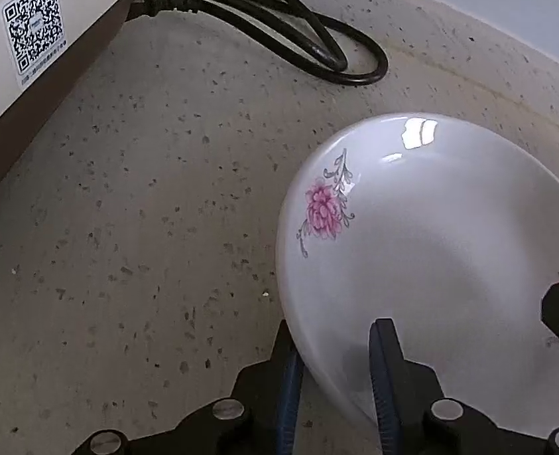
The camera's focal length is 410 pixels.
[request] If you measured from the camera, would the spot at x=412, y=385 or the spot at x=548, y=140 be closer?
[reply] spot at x=412, y=385
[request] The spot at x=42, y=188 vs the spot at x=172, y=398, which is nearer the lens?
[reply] spot at x=172, y=398
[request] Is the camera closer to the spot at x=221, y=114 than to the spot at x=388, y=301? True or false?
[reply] False
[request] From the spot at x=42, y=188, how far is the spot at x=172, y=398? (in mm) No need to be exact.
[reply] 88
